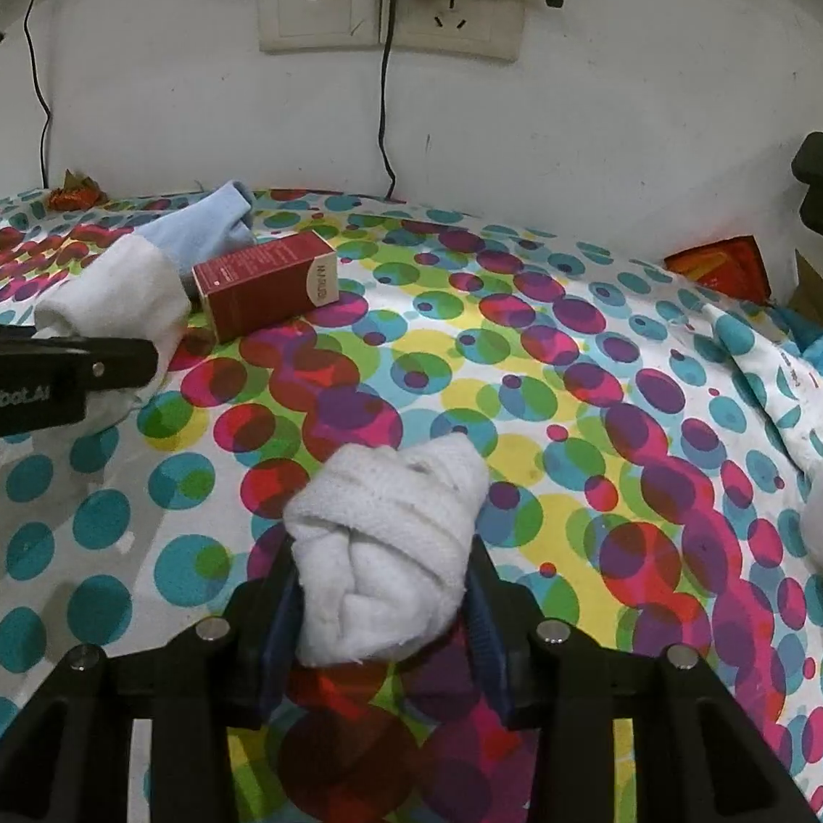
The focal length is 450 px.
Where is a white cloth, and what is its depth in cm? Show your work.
Position in the image: (381, 526)
Endpoints: (294, 559), (471, 541)
Size in pixels = √((471 − 294)² + (559 − 541)²) = 178 px
Real size ≈ 4.1 cm
Distance = focal length × real size ÷ size in pixels = 450 × 4.1 ÷ 178 = 10.4 cm
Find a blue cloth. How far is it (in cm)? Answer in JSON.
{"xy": [212, 228], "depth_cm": 18.3}
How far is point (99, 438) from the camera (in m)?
0.155
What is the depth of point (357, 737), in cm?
9.5
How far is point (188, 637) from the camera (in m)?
0.071
